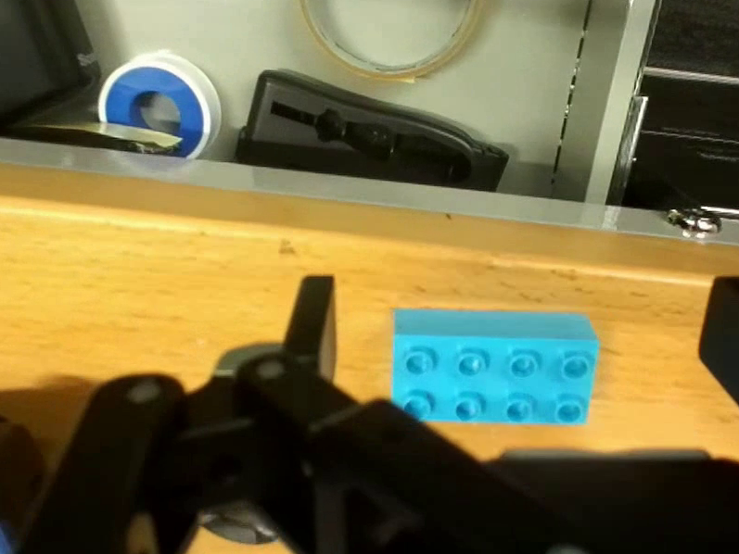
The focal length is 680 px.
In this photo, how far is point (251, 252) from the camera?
25.2 centimetres

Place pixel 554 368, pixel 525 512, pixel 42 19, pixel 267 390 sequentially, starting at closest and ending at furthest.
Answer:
pixel 525 512
pixel 267 390
pixel 554 368
pixel 42 19

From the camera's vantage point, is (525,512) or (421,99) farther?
(421,99)

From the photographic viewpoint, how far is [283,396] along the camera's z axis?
0.107 meters

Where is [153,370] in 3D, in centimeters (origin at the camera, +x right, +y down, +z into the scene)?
(-8.6, 3.7, 27.8)

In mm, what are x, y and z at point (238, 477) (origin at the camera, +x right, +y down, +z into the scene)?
(-22, 34, 116)

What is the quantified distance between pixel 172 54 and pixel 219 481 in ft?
1.019

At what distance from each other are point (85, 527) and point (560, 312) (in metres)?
0.202

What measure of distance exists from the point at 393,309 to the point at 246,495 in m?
0.146

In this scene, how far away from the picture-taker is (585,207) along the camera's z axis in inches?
11.74

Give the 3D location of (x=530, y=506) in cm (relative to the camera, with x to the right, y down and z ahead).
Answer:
(1.8, 2.5, 7.4)

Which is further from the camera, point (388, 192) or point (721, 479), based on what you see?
point (388, 192)

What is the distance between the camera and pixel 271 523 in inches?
4.41

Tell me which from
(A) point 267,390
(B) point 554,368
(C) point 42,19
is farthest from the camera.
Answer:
(C) point 42,19

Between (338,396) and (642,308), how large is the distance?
180 mm

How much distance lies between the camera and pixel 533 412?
0.244 meters

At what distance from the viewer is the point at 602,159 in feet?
0.961

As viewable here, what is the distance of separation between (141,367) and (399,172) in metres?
0.165

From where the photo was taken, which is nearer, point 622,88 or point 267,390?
point 267,390

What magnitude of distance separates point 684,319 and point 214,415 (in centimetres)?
19.8

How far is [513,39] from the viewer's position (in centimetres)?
35.6

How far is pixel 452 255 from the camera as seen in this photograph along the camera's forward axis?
24.7 centimetres

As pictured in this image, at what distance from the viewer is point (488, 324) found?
0.806 ft
